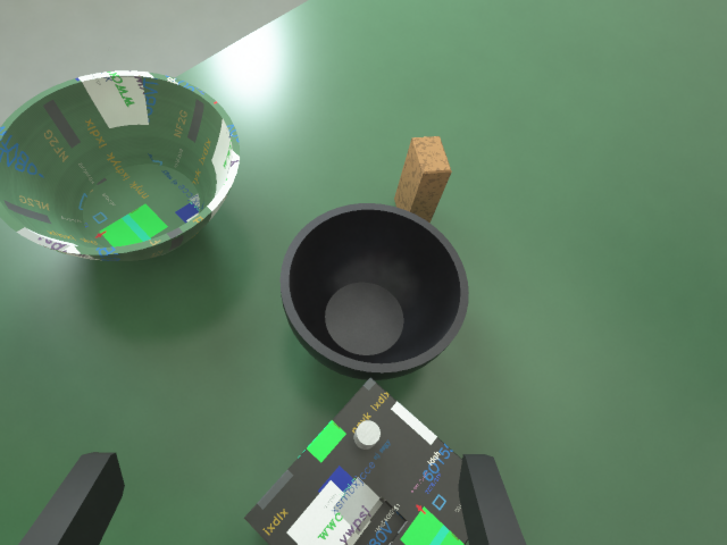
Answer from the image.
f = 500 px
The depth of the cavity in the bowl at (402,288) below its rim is 4.0 cm.
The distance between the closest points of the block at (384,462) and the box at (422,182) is 10.3 cm.
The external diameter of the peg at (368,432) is 0.8 cm.
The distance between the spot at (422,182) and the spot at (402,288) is 5.4 cm.
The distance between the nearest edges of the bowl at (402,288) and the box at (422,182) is 1.9 cm.
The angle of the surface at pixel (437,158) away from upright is 90°.
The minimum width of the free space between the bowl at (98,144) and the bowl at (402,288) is 3.5 cm.
